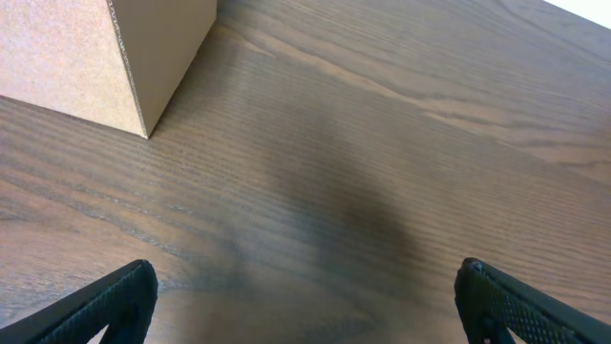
Operator: Identify whichever of the spot at (563, 167) and the spot at (279, 326) lies farther from the camera. Reply in plain English.
Robot: That would be the spot at (563, 167).
Operator: Let me know the depth of the spot at (442, 27). Answer in inches. Reply in plain English.
Robot: Roughly 14.2 in.
Operator: Any idea how far the spot at (563, 167) is from the spot at (234, 89)? Answer in inches. Reply in plain English.
Robot: I'd say 12.3 in.
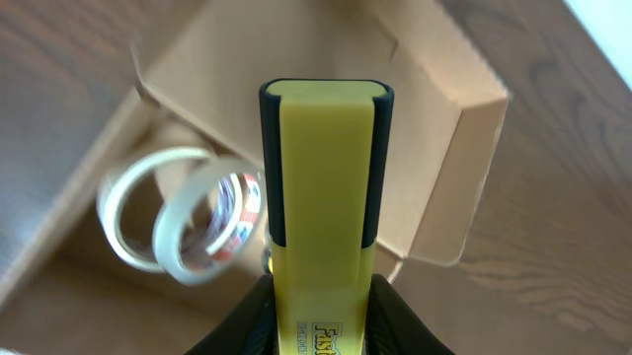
Operator: Identify whichever of the spot at (182, 253) and the spot at (322, 85) lies farther from the camera. Reply in plain English.
Robot: That would be the spot at (182, 253).
Operator: Let me know the depth of the spot at (437, 111). Answer in inches. Reply in plain English.
Robot: Roughly 9.7 in.
Operator: Any idea how far the spot at (612, 88) is from the spot at (320, 141)? Answer in inches. Reply in plain English.
Robot: I'd say 23.1 in.
